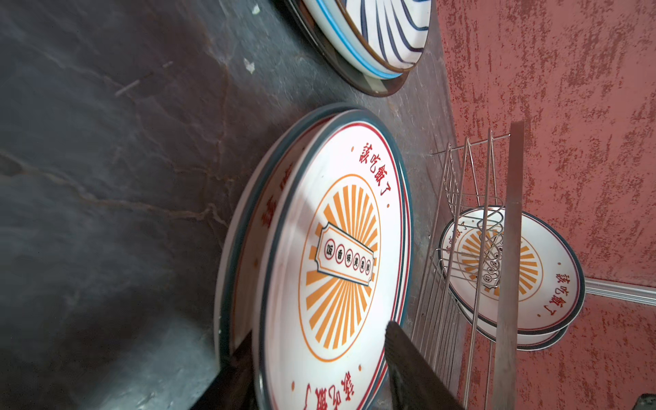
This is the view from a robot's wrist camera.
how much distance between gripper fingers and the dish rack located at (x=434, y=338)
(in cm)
approx. 42.4 centimetres
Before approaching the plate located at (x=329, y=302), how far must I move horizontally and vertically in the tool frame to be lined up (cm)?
0.4 centimetres right and 2.7 centimetres down
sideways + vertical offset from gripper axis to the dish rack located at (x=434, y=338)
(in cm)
20.3 centimetres right and 30.7 centimetres down
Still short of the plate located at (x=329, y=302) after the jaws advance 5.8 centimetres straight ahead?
no
